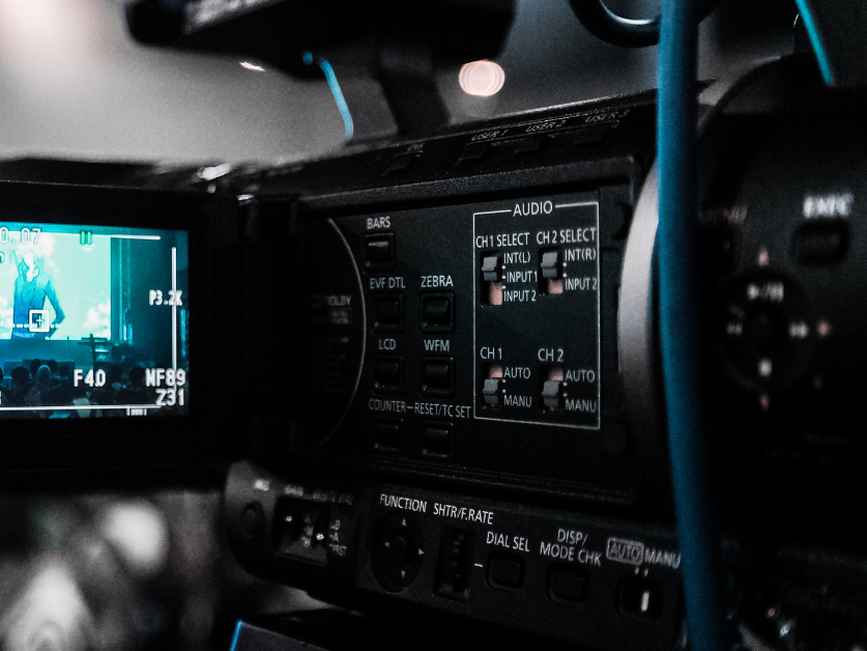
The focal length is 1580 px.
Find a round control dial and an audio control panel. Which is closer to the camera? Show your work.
Round control dial: at (766, 333), depth ≈ 29.5 cm
Audio control panel: at (473, 335), depth ≈ 36.8 cm
Depths: 29.5 < 36.8
Closer: round control dial
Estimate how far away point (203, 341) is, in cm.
42.2
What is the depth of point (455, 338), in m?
0.373
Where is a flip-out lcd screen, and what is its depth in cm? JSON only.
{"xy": [30, 321], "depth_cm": 39.8}
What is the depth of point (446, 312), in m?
0.374
